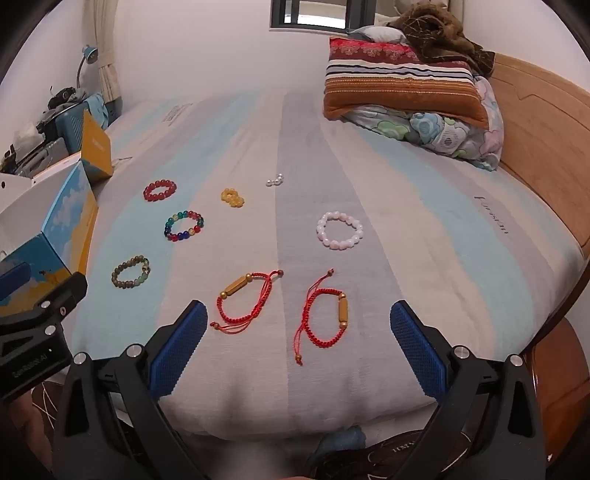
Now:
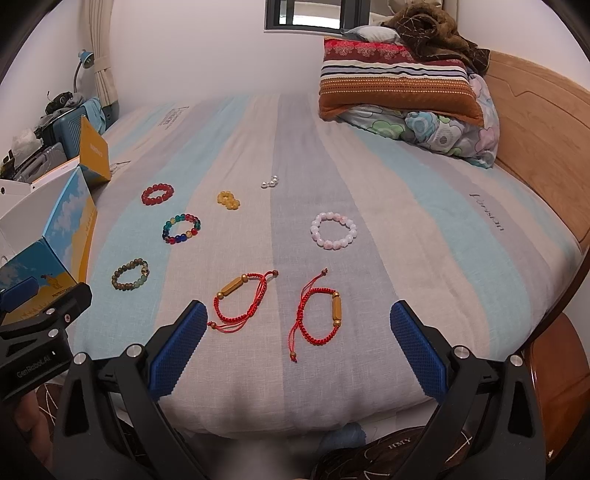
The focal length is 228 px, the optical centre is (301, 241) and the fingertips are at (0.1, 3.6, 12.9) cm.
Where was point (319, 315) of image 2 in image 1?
[325, 316]
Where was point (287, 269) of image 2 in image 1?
[292, 269]
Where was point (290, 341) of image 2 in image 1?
[295, 343]
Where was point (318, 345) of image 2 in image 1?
[324, 348]
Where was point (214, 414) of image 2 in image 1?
[216, 417]
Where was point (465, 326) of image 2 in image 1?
[471, 330]
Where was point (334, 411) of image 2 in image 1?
[339, 414]
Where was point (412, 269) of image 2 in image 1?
[418, 271]
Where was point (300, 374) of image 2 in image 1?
[306, 377]
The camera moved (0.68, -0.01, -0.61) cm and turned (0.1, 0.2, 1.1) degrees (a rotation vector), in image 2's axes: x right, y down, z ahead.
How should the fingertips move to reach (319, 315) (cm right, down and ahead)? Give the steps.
In image 1: (325, 316)
Lens distortion: small
With the camera's turn undone = (325, 316) rotated by (-0.1, -0.2, -1.1) degrees = (326, 316)
Parallax in x = 326 - 319 = 7 px, too small to triangulate
Depth by eye ~ 24.5 cm
Right of the camera ~ 2.1 cm
Down from the camera ~ 8.3 cm
Offset = (right, down, depth) - fingertips = (2.1, 8.3, 24.5) - (0.1, 3.6, 12.9) = (2.0, 4.7, 11.6) cm
Between the fingers? no
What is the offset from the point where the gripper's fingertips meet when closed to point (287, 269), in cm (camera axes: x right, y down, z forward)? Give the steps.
In image 1: (292, 269)
Lens distortion: small
With the camera's turn undone = (292, 269) rotated by (-0.1, -0.2, -1.1) degrees = (292, 270)
Parallax in x = 292 - 287 = 5 px, too small to triangulate
Depth by eye ~ 28.7 cm
Right of the camera = (x - centre x) * depth / focal length = (287 - 301) * 28.7 / 228 = -1.8 cm
Down from the camera = (y - centre y) * depth / focal length = (269 - 241) * 28.7 / 228 = 3.5 cm
Offset = (right, down, depth) - fingertips = (-1.8, 3.5, 28.7) - (0.1, 3.6, 12.9) = (-1.9, -0.1, 15.8) cm
Between the fingers? no
